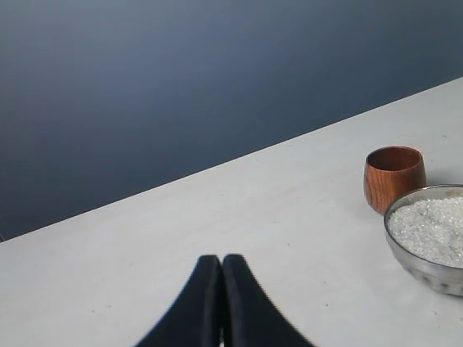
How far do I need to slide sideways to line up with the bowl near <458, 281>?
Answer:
Estimate: 22cm to the right.
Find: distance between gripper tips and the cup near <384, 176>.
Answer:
The fingertips are 45cm from the cup near <384, 176>.
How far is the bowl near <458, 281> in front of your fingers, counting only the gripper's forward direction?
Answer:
It's 22cm.
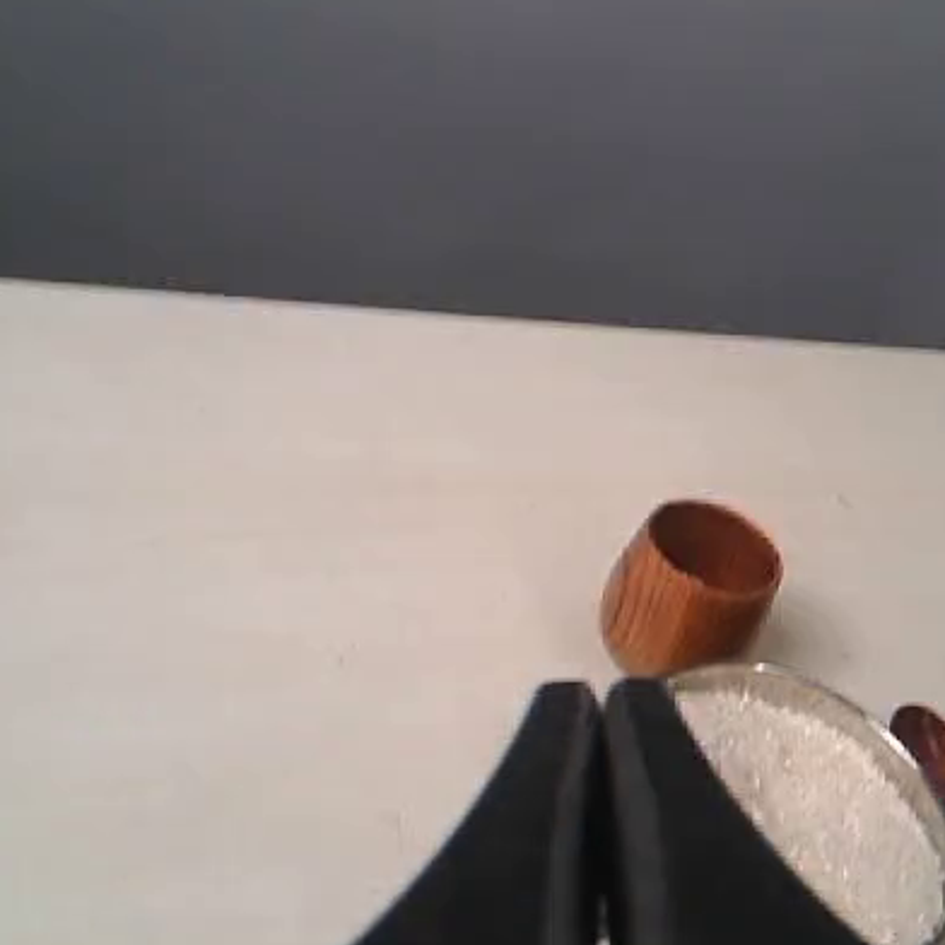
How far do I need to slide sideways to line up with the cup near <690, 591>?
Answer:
Estimate: 4cm to the right.
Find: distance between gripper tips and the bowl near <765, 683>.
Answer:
The fingertips are 41cm from the bowl near <765, 683>.
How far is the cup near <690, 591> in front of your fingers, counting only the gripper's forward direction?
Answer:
It's 37cm.
